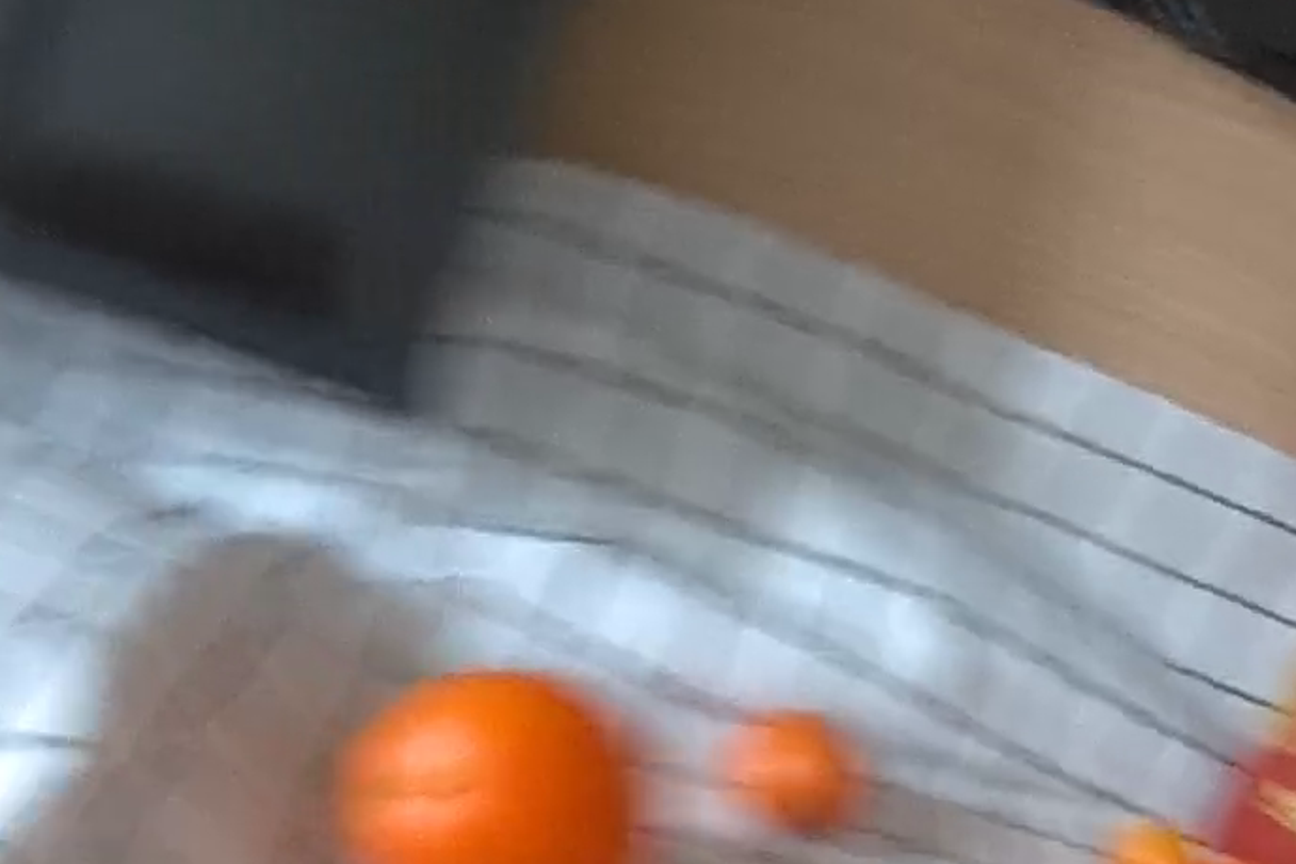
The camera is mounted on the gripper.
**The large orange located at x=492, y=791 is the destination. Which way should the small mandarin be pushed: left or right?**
left

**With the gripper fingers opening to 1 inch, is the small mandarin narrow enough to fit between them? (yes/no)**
no

